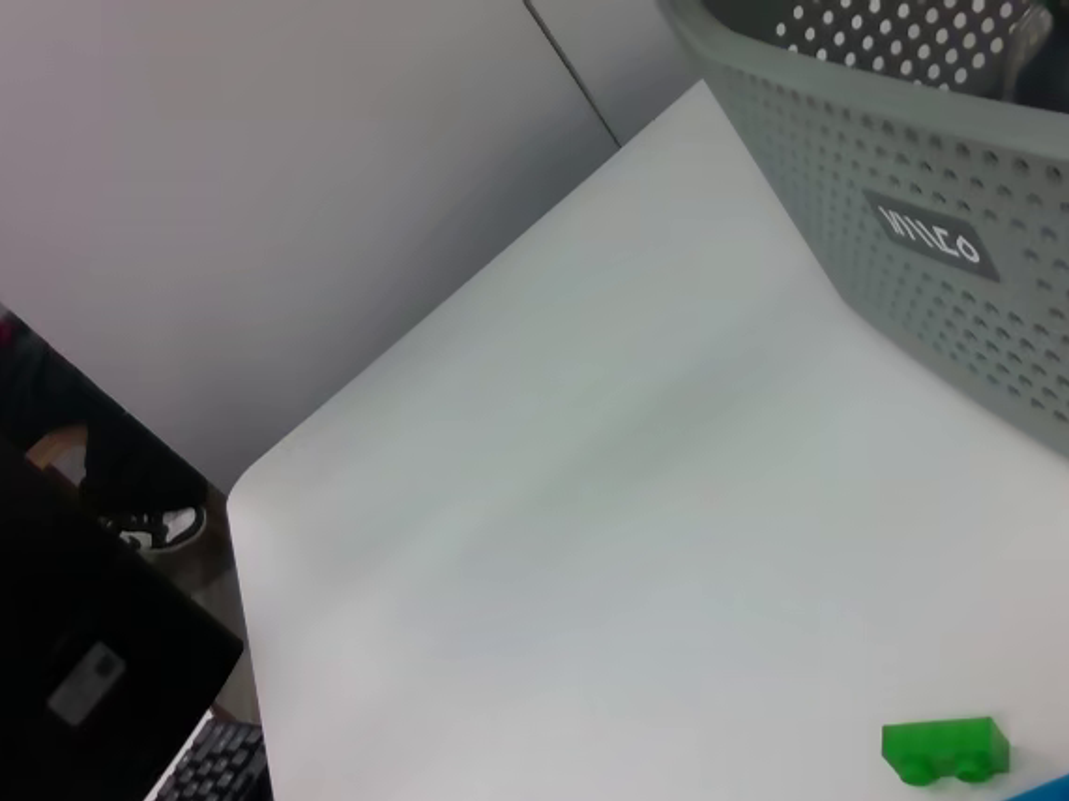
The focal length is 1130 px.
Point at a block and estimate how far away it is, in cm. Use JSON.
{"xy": [968, 749], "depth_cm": 30.7}
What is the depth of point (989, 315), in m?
0.324
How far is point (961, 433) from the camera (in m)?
0.403
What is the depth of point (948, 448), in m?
0.402
